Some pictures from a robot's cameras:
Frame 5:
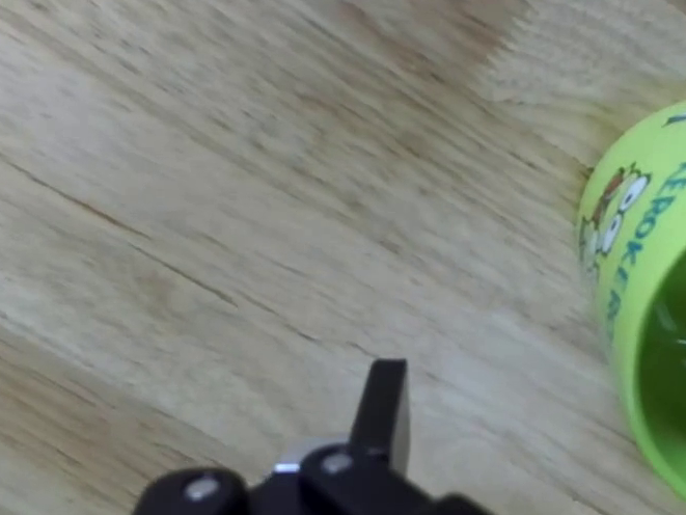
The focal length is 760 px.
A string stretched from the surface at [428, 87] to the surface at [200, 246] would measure 0.090 m.
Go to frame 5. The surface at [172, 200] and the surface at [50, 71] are 0.050 m apart.
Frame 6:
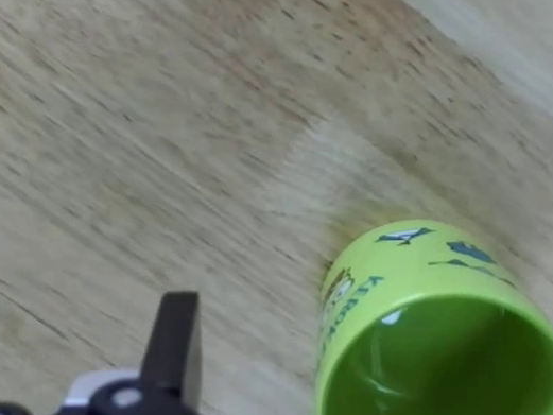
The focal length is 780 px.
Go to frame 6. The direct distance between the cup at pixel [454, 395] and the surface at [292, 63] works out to 0.155 m.
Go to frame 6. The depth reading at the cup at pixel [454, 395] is 0.329 m.
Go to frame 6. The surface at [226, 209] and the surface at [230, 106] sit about 0.044 m from each other.
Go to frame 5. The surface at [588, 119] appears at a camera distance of 0.223 m.
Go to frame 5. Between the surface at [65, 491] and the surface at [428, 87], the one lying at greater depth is the surface at [65, 491].
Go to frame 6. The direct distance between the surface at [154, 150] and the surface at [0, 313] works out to 0.105 m.
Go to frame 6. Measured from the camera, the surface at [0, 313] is 0.348 m away.
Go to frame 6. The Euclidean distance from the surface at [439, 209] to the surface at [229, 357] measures 0.113 m.
